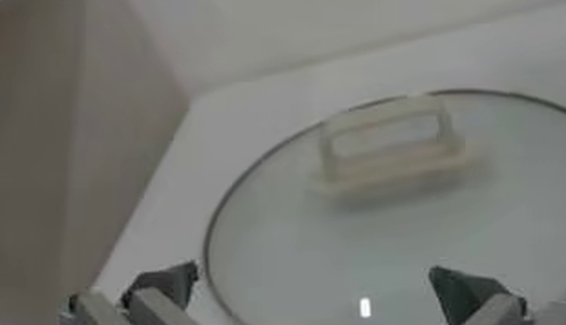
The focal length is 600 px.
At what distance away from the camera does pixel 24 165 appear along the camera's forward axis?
791 mm

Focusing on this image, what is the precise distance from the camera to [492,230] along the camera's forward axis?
1.157 feet

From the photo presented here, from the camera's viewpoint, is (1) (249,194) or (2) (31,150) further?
(2) (31,150)

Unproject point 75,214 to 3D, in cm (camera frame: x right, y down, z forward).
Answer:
(-28.1, 7.0, 82.4)

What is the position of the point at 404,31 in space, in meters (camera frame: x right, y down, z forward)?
(0.131, -0.141, 0.638)

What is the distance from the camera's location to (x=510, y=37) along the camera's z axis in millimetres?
560

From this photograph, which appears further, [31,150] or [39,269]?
[39,269]

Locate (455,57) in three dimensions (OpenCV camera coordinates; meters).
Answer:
(0.164, -0.100, 0.564)

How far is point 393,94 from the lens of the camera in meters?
0.543

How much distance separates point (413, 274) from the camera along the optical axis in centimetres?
34.3

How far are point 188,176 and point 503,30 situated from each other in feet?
1.093

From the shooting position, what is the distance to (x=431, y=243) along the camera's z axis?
14.13 inches

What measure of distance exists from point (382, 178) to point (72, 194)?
550 mm

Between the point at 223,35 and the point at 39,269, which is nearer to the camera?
the point at 223,35

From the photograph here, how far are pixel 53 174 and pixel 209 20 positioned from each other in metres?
0.307

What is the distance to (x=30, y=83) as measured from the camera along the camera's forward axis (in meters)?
0.726

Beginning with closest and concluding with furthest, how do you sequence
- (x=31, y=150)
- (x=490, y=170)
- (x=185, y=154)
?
(x=490, y=170) → (x=185, y=154) → (x=31, y=150)

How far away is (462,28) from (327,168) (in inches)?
12.12

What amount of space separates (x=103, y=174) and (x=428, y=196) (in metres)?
0.507

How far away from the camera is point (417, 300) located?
1.068 feet

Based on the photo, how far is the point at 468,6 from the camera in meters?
0.616

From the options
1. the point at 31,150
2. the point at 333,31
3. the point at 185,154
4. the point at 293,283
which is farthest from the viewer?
the point at 31,150

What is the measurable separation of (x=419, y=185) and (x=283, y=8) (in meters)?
0.310
